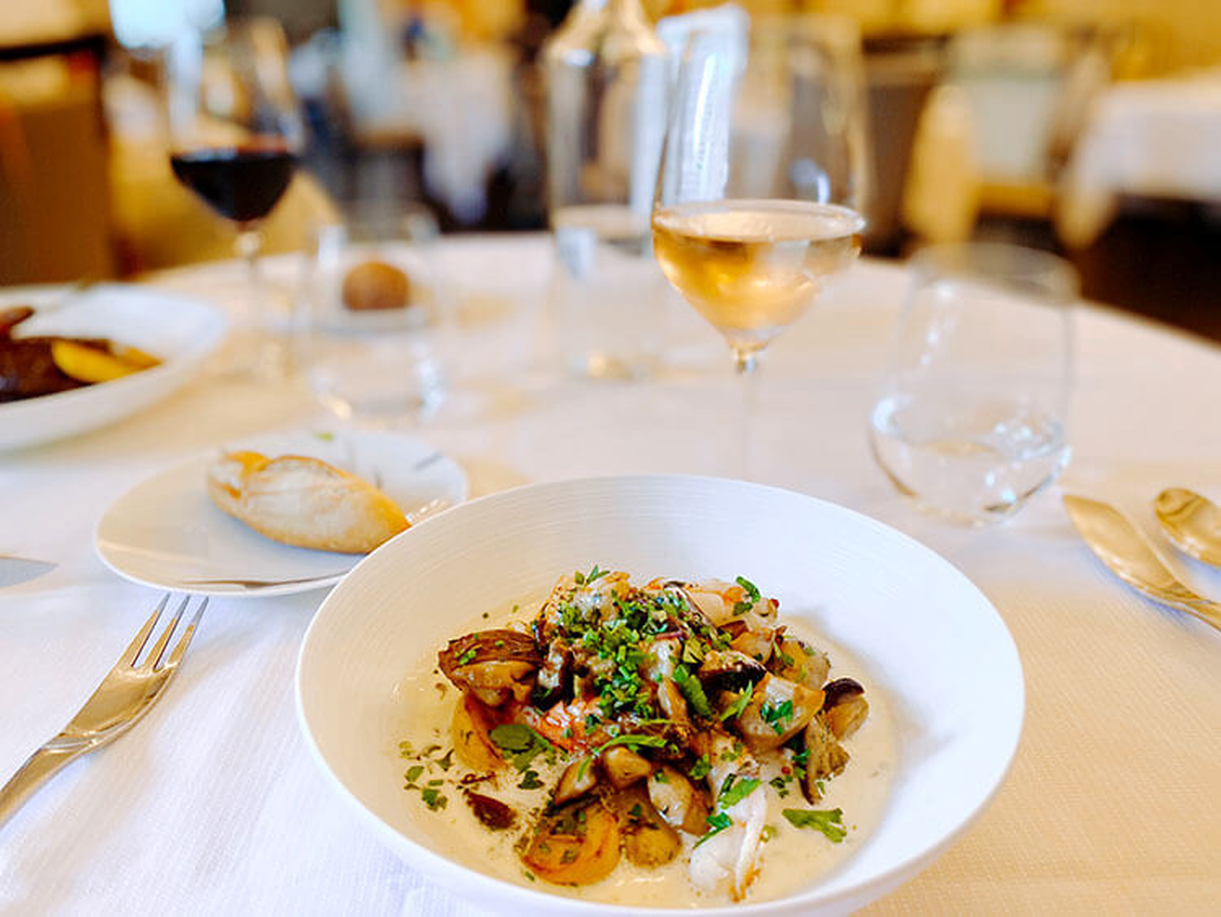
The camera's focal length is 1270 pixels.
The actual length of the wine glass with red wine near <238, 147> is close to 19 cm.
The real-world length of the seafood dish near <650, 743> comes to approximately 14 cm.
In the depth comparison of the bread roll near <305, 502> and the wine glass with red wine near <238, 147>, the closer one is the bread roll.
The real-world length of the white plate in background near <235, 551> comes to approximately 15 cm.
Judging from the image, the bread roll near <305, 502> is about 8 cm long.
